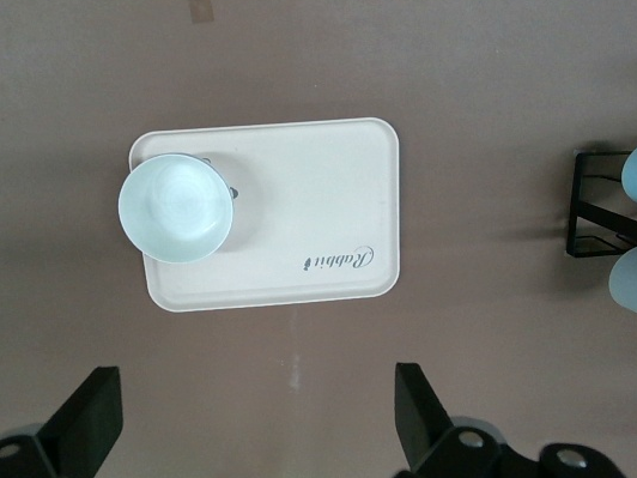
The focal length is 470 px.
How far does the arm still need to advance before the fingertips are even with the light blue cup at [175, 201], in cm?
36.2 cm
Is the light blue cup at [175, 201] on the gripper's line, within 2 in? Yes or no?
no
